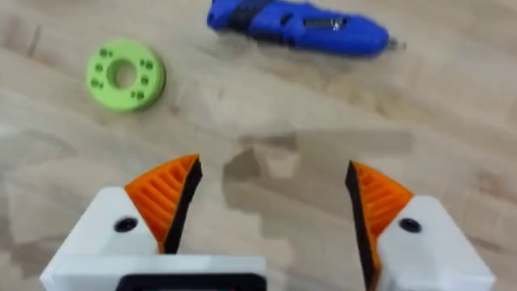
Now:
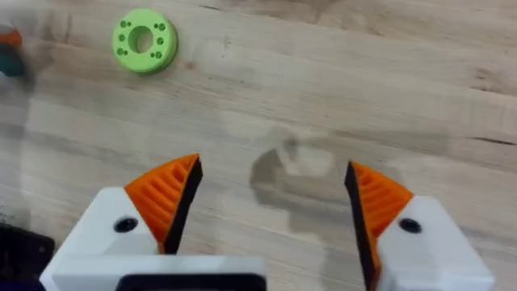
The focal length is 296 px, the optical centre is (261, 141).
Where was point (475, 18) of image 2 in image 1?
[482, 119]
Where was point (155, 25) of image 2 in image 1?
[141, 61]
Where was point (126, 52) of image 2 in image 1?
[102, 85]
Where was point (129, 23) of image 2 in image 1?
[111, 54]
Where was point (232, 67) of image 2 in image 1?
[222, 122]
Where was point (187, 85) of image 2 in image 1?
[169, 133]
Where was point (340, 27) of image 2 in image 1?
[346, 102]
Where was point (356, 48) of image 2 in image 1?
[359, 127]
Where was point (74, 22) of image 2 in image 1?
[44, 35]
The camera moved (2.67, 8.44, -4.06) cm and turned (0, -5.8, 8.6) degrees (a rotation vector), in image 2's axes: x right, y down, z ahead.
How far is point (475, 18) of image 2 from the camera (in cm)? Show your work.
In image 1: (482, 119)
Lens distortion: small
Corrected for the turn = (482, 119) rotated by (0, 5.8, -8.6) degrees = (526, 79)
Parallax in y = 79 - 18 = 61 px
Pixels from centre = 79 - 141 = -62 px
Depth = (focal length * move down - pixels from centre * move ahead) / parallax = (296 * 8.44 - (-62) * (-4.06)) / 61 = (2498.24 - 251.72) / 61 = 2246.52 / 61 = 36.8 cm
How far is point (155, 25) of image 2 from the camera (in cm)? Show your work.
In image 1: (141, 61)
Lens distortion: small
Corrected for the turn = (141, 61) rotated by (0, 5.8, -8.6) degrees = (164, 80)
Parallax in y = 80 - 25 = 55 px
Pixels from centre = 80 - 141 = -61 px
Depth = (focal length * move down - pixels from centre * move ahead) / parallax = (296 * 8.44 - (-61) * (-4.06)) / 55 = (2498.24 - 247.66) / 55 = 2250.58 / 55 = 40.9 cm
